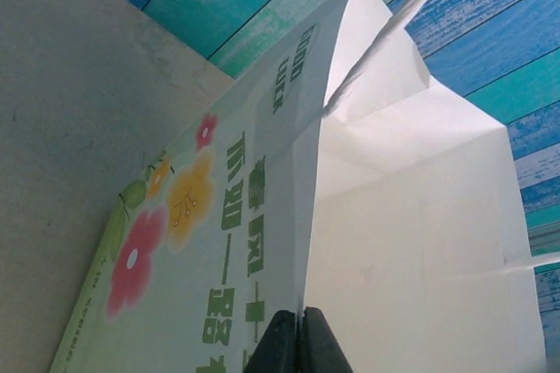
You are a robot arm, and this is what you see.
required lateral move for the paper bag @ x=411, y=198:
right
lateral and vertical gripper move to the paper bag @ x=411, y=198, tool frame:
right: 7.0 cm / down: 4.3 cm
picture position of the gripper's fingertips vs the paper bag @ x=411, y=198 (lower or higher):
lower
